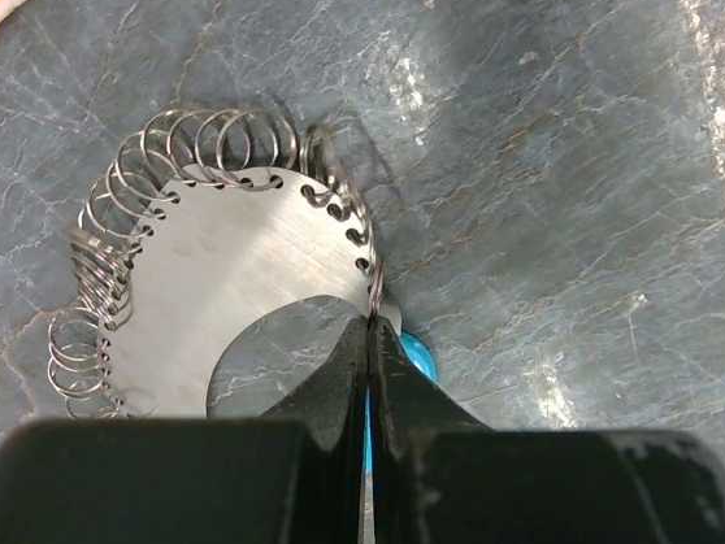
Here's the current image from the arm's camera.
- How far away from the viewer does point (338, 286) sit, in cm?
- 16.4 cm
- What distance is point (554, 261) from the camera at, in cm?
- 14.0 cm
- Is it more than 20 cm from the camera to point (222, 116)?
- No
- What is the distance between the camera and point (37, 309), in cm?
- 21.6 cm
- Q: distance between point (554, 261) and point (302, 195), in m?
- 0.074 m
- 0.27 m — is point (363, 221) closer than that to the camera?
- Yes
